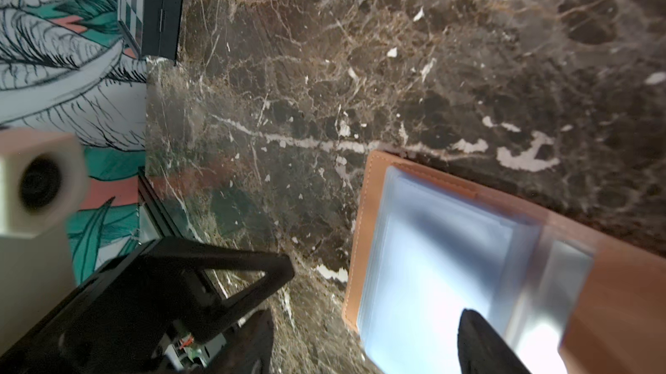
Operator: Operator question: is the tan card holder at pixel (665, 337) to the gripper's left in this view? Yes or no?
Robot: no
